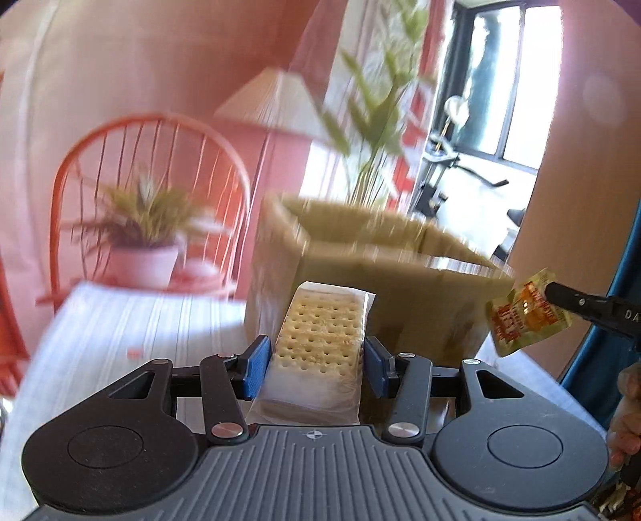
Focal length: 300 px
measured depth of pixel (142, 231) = 19 inches
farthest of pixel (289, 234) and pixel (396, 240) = pixel (396, 240)
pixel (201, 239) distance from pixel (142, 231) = 5 inches
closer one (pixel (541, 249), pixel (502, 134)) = pixel (541, 249)
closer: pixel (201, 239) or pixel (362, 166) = pixel (201, 239)
